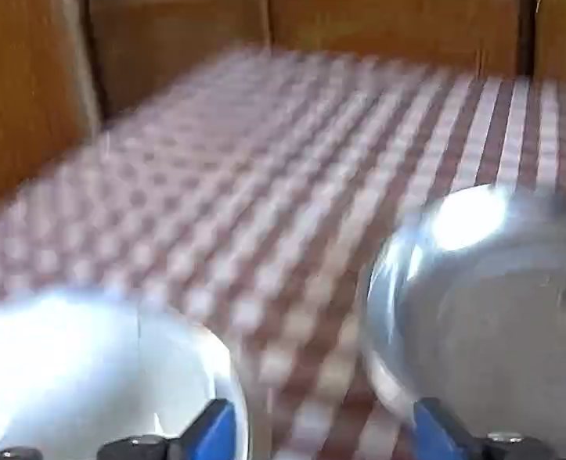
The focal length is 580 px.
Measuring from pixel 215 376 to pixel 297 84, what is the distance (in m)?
0.50

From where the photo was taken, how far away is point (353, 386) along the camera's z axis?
263 millimetres

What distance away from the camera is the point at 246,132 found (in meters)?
0.52

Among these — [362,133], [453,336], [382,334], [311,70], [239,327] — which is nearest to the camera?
[382,334]

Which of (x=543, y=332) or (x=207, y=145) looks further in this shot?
(x=207, y=145)

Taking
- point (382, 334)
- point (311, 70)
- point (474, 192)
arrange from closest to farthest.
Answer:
point (382, 334) < point (474, 192) < point (311, 70)

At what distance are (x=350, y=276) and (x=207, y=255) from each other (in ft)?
0.30

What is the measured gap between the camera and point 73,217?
1.362 feet

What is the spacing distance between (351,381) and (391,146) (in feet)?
0.83

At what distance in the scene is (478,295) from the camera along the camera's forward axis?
301 millimetres

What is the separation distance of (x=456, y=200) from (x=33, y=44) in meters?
0.92

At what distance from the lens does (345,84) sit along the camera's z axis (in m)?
0.61

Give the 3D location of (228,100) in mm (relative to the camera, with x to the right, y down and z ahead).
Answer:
(-56, -134, 588)

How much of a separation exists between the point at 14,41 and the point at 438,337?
98.1 cm

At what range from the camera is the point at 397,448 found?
22.9 centimetres

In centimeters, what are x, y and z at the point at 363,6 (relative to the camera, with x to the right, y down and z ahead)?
(11.0, -31.7, 77.3)

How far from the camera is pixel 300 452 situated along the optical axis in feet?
0.77

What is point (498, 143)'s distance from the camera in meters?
0.46

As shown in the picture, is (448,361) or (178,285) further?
(178,285)

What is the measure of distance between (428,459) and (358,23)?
765mm

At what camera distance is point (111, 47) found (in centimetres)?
100.6

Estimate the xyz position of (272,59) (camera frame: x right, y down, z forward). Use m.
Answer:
(-0.015, -0.216, 0.712)

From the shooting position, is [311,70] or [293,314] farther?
[311,70]
